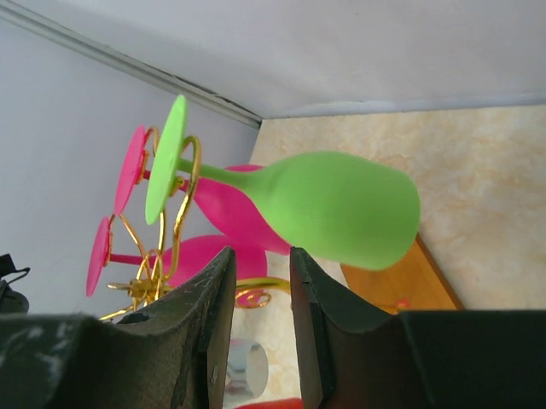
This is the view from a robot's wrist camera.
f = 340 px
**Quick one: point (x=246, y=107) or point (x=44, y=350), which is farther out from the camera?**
point (x=246, y=107)

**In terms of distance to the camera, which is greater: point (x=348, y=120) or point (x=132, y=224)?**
point (x=132, y=224)

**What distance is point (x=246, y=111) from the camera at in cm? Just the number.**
87.1

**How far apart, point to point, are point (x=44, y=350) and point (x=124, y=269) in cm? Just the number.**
87.8

